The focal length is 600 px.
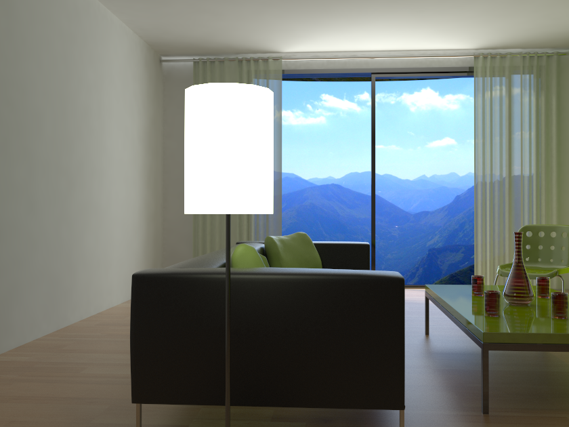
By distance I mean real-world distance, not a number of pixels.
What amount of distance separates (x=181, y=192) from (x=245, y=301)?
4910mm

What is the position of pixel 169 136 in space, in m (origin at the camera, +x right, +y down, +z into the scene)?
(-1.34, -0.89, 6.97)

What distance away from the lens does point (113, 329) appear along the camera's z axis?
4411 millimetres

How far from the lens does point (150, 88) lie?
256 inches

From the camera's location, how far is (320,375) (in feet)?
7.12

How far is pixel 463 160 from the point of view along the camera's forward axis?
12496 mm

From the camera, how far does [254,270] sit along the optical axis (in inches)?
89.8

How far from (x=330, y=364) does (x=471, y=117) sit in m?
11.2

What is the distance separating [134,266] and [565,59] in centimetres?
505

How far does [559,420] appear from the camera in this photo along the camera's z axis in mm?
2457

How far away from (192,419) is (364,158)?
10.8 m

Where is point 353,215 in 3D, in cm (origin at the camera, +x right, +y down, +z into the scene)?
(148, 4, 1295)

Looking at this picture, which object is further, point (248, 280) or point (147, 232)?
point (147, 232)

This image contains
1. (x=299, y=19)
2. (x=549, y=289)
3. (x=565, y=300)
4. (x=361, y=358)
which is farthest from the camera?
(x=299, y=19)

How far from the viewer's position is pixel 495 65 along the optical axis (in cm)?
653

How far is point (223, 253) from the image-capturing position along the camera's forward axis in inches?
131

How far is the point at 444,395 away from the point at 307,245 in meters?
1.78

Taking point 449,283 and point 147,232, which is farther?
point 449,283

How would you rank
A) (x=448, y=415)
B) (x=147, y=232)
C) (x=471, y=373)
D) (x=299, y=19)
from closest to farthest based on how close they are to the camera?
1. (x=448, y=415)
2. (x=471, y=373)
3. (x=299, y=19)
4. (x=147, y=232)

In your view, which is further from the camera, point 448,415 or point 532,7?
point 532,7

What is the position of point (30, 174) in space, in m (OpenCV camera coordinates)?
(-1.67, -0.26, 3.98)

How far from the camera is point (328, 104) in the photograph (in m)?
12.9

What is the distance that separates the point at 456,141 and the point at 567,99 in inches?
242
